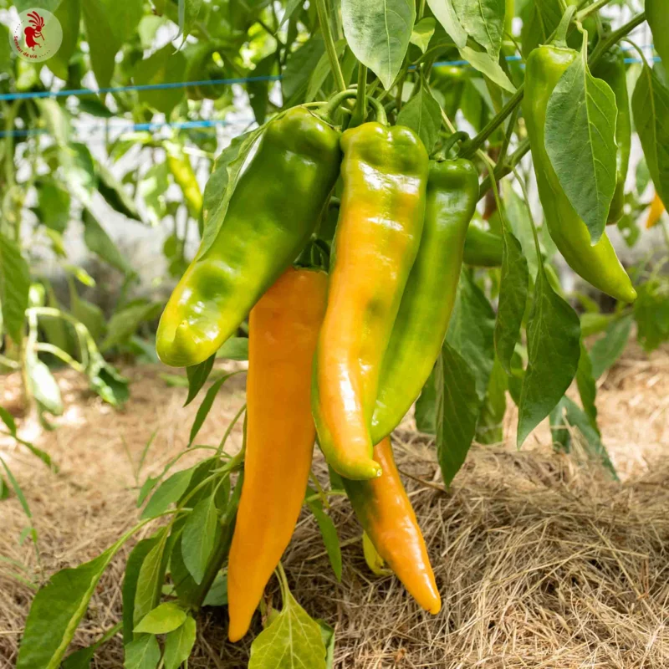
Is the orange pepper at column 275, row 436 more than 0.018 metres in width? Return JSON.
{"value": true}
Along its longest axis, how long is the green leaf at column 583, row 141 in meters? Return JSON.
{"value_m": 0.096}
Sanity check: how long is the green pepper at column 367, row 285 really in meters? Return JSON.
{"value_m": 0.165}
